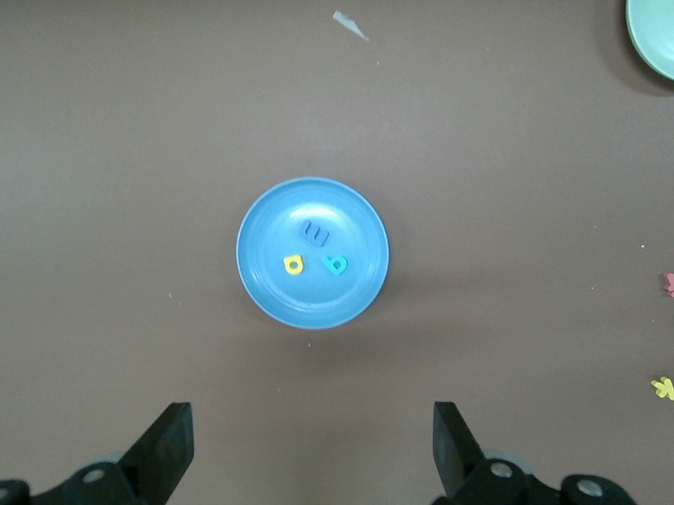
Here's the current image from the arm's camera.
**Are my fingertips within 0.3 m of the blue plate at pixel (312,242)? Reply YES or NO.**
NO

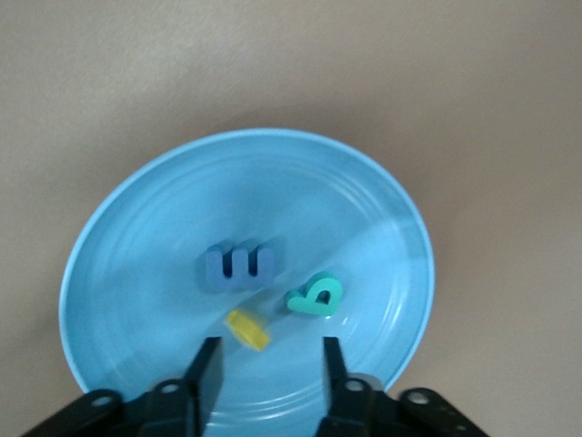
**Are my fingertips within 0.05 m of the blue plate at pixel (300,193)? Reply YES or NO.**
NO

